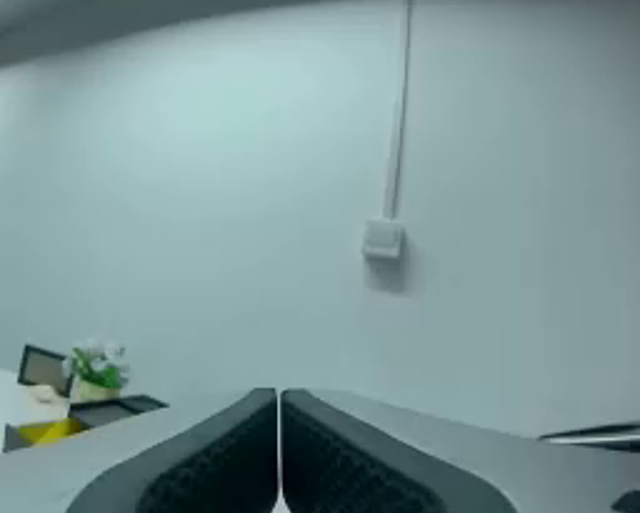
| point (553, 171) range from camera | 85.0 centimetres. |
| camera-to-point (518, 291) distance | 81.8 centimetres. |
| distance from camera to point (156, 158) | 116.8 centimetres. |
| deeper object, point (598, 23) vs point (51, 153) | Point (51, 153). |
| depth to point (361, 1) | 111.2 centimetres. |
